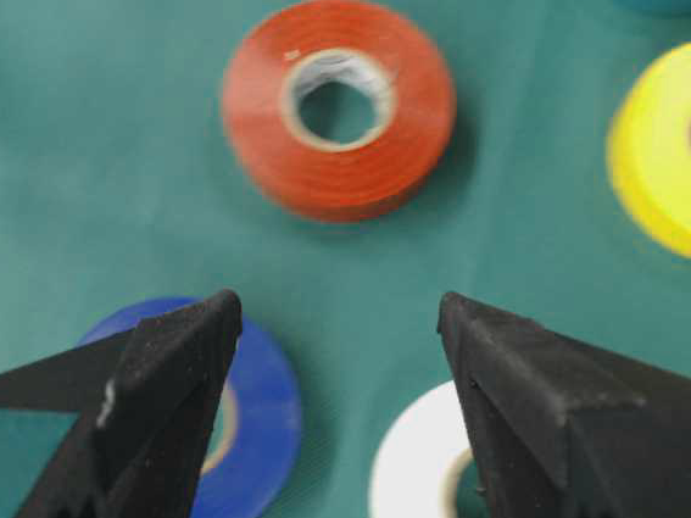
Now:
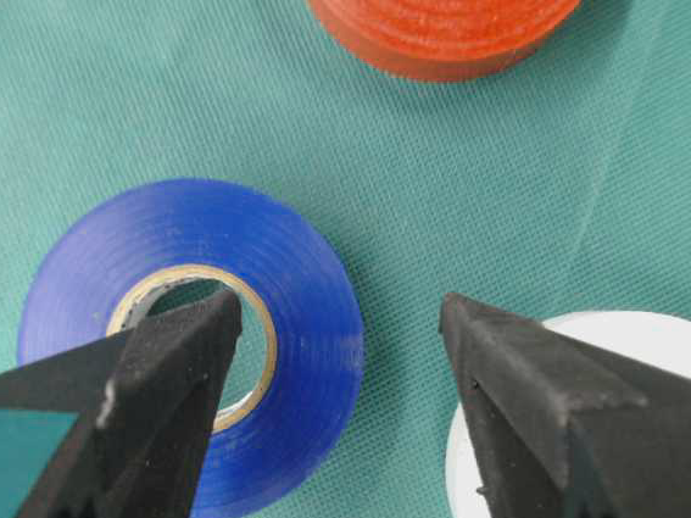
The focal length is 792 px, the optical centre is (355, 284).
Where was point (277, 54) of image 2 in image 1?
[229, 209]
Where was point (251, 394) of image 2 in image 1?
[220, 450]
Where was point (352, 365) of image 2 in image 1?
[293, 423]
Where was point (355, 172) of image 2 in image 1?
[289, 289]
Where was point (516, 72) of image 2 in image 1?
[400, 212]
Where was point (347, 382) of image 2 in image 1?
[289, 436]
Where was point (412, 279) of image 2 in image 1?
[335, 364]
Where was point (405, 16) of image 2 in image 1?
[312, 179]
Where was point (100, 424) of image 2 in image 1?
on the gripper
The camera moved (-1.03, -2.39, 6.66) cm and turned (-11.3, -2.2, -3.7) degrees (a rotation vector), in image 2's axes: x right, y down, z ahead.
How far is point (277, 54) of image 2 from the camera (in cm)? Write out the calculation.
Same point in image 1: (229, 209)
Lens distortion: small
With the camera's turn undone = (229, 209) rotated by (11.3, 2.2, 3.7) degrees = (266, 40)
Shift in y = 40 - 54 = -14 px
Pixels from centre = 40 - 284 = -244 px
Depth = (focal length * move down - pixels from centre * move ahead) / shift = (792 * (-2.39) - (-244) * 6.66) / (-14) = (-1892.88 - (-1625.04)) / (-14) = -267.84 / (-14) = 19.1 cm
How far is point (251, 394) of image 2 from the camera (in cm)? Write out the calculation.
Same point in image 1: (220, 450)
Lens distortion: small
With the camera's turn undone = (220, 450) rotated by (11.3, 2.2, 3.7) degrees = (248, 283)
Shift in y = 283 - 394 = -111 px
Pixels from centre = 283 - 284 = -1 px
Depth = (focal length * move down - pixels from centre * move ahead) / shift = (792 * (-2.39) - (-1) * 6.66) / (-111) = (-1892.88 - (-6.66)) / (-111) = -1886.22 / (-111) = 17.0 cm
